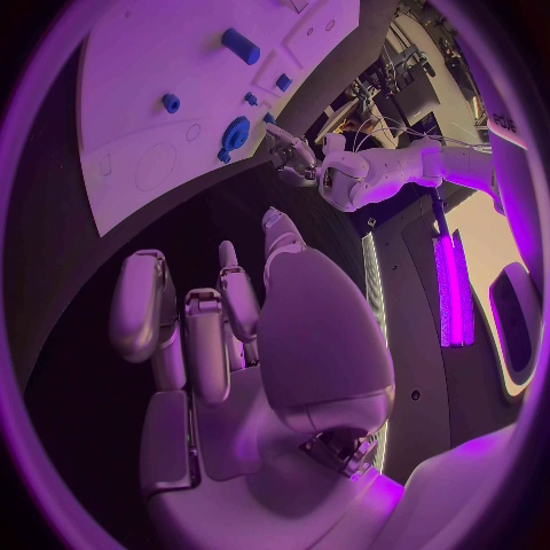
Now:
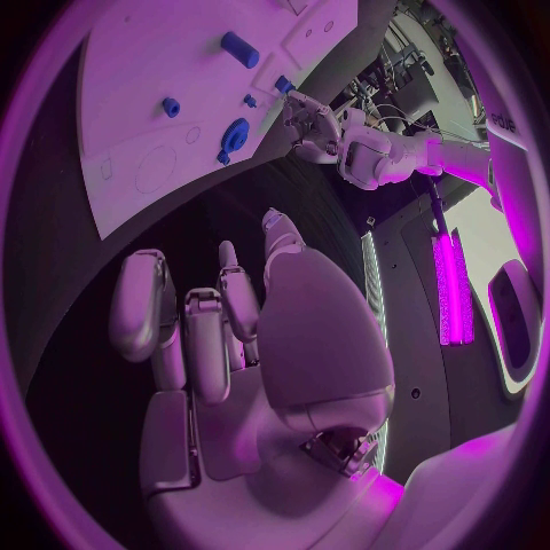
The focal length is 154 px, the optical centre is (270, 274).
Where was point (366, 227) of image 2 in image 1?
[366, 228]
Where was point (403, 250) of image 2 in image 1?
[404, 251]
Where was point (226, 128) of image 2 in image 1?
[226, 126]
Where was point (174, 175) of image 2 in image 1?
[174, 173]
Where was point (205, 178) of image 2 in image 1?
[205, 176]
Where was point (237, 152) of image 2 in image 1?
[238, 151]
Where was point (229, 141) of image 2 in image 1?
[230, 139]
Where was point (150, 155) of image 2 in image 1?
[150, 152]
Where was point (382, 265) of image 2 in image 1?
[382, 266]
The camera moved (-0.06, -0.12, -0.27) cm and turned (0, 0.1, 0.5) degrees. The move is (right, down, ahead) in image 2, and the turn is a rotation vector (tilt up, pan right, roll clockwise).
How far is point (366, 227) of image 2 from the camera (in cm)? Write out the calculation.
Same point in image 1: (366, 228)
Lens distortion: too large to triangulate
Depth by eye ≈ 235.8 cm
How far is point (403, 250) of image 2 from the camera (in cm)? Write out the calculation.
Same point in image 1: (404, 251)
Lens distortion: too large to triangulate
Depth by eye ≈ 159.3 cm
